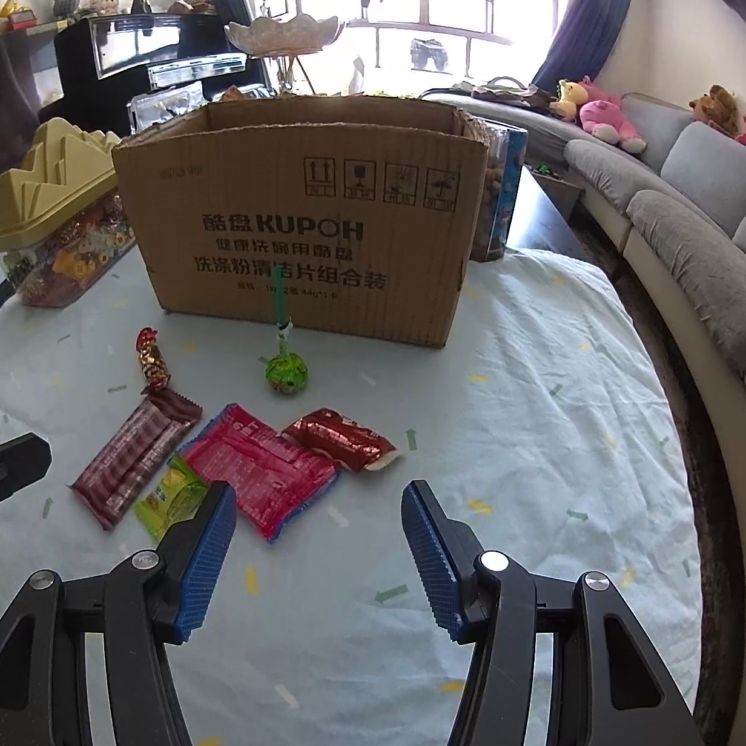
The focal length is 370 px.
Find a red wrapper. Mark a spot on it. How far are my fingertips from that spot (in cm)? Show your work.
Where the fingertips would meet: pixel (322, 490), depth ≈ 12.9 cm
Red wrapper: pixel (344, 440), depth ≈ 18.9 cm
Forward = object depth - fingertip depth = 18.9 - 12.9 = 6.0 cm
Right of the fingertips ≈ 1.2 cm
Down from the fingertips ≈ -1.0 cm
Straight-line distance = sqrt(forward^2 + right^2 + down^2) = sqrt(6.0^2 + 1.2^2 + (-1.0)^2) = 6.2 cm
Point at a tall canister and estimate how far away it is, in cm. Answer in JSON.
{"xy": [499, 195], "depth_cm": 28.1}
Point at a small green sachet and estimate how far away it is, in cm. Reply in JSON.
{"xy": [169, 498], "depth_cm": 17.6}
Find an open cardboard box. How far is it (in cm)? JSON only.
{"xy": [308, 225], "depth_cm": 20.2}
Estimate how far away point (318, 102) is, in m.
0.251
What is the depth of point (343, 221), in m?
0.195
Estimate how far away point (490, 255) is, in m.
0.328
